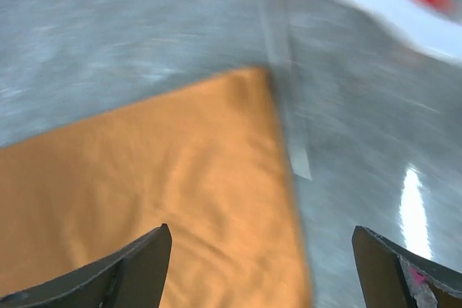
how far do I still have to push forward to be even with the cloth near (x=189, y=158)
(Unit: mm) Number only. 126
Are the gripper and the cloth aligned to within 40 mm? Nope
